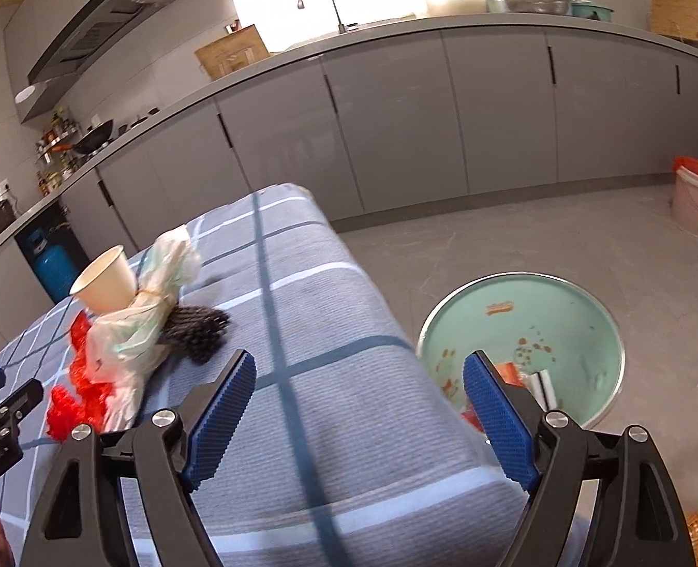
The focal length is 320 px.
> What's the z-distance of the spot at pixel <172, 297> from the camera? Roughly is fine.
The depth is 25 centimeters.
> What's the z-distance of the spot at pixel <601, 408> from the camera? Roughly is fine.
The depth is 20 centimeters.
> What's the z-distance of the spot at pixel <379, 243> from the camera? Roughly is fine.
The depth is 122 centimeters.
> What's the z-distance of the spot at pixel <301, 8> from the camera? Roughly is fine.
The depth is 95 centimeters.
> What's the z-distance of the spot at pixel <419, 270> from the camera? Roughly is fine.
The depth is 104 centimeters.
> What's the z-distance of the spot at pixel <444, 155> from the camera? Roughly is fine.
The depth is 108 centimeters.
